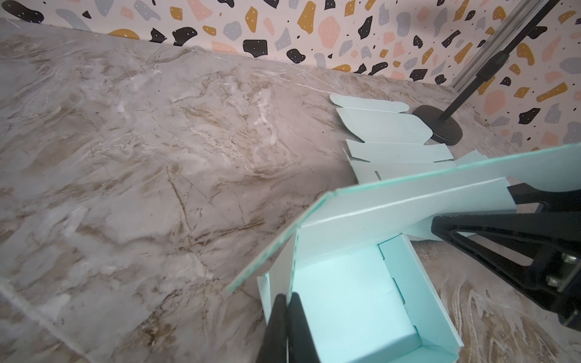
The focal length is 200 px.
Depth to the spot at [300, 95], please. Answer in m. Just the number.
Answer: 0.413
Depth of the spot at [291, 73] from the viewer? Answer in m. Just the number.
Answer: 0.452
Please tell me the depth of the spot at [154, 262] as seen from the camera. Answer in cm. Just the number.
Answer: 19.8
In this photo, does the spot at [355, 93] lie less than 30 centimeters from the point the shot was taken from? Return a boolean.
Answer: false
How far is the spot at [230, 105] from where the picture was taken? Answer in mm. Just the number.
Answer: 346
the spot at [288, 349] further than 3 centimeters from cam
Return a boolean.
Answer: true
